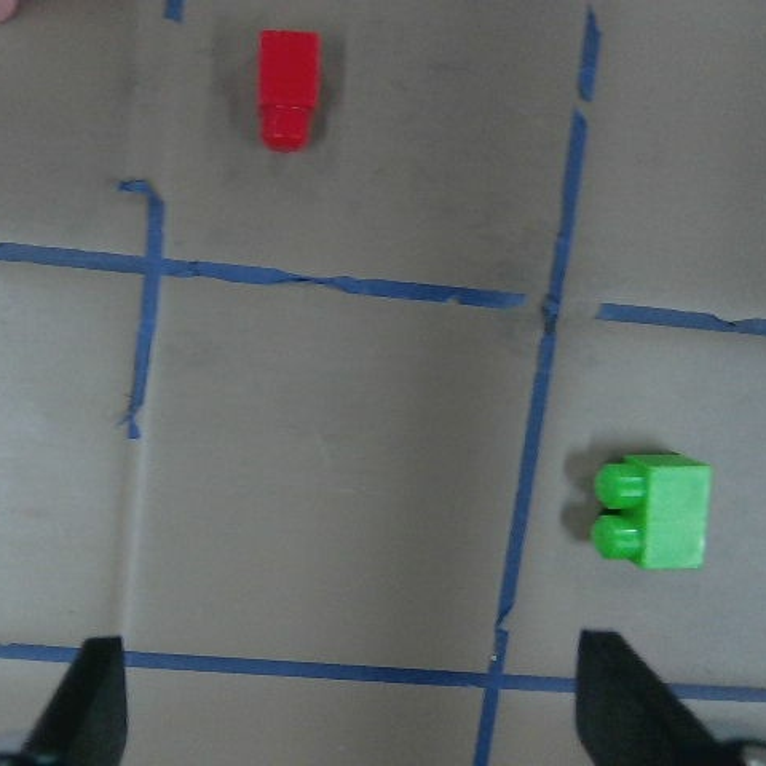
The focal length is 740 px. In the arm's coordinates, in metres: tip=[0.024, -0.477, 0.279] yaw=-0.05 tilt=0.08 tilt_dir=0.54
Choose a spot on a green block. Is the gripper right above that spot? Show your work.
Green block: at (656, 495)
Going straight down, the gripper lands at: (283, 447)
Error right in the image ≈ 0.213 m
Error up in the image ≈ -0.030 m
Image right, in the arm's axes = (cos(yaw), sin(yaw)) = (cos(-0.05), sin(-0.05)) = (0.999, -0.050)
Image up, in the arm's axes = (-sin(yaw), cos(yaw)) = (0.050, 0.999)
Move = error right * image right + error up * image up = 0.213 * (0.999, -0.050) + (-0.030) * (0.050, 0.999) = (0.211, -0.041) m
Goal = tip + move = (0.024, -0.477) + (0.211, -0.041) = (0.235, -0.518) m
Distance to move = sqrt(0.211^2 + (-0.041)^2) = 0.215 m
Lined up (within 0.02 m)? 0.215 >= 0.02, so no
